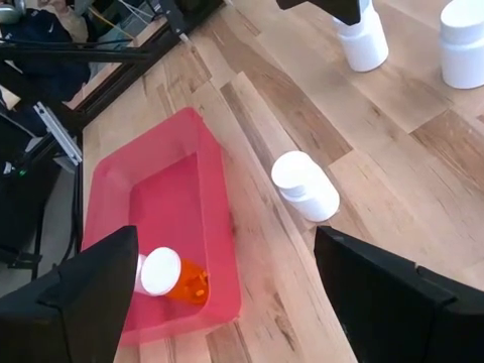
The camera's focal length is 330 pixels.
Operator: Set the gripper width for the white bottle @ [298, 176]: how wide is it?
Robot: Something like 38 mm.
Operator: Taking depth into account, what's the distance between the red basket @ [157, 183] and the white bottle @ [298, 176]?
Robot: Roughly 264 mm in a straight line.
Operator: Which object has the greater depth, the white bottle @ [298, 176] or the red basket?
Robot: It's the red basket.
